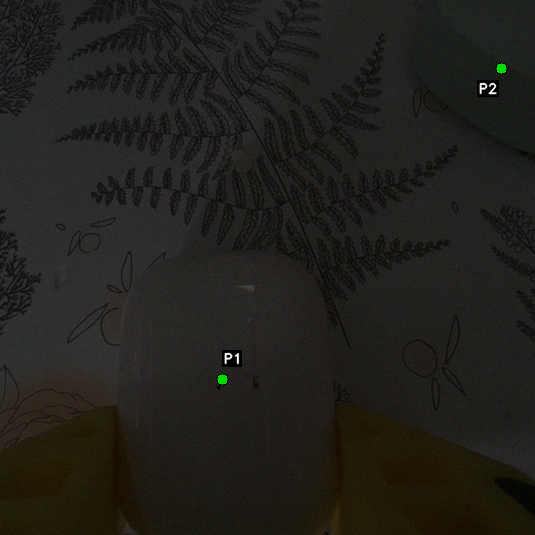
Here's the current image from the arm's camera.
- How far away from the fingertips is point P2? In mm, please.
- 103 millimeters
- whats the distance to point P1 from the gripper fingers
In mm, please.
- 19 millimeters
